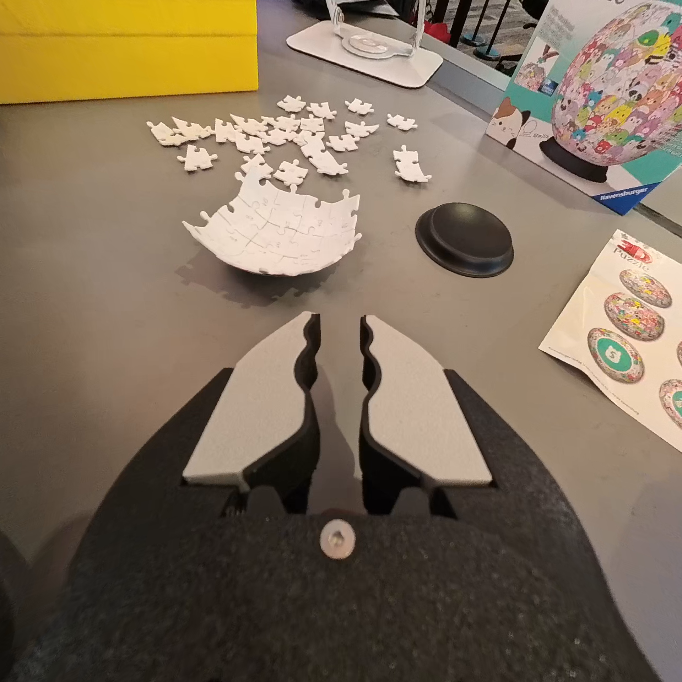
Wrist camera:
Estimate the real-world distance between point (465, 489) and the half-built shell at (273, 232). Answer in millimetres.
About 224 mm.
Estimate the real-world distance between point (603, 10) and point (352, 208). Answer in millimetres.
About 297 mm.
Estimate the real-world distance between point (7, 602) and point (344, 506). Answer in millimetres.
About 143 mm.
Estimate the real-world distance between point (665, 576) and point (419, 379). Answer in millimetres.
About 190 mm.
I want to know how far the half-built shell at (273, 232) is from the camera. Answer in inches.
I'd say 9.1 in.
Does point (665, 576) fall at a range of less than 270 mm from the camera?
yep
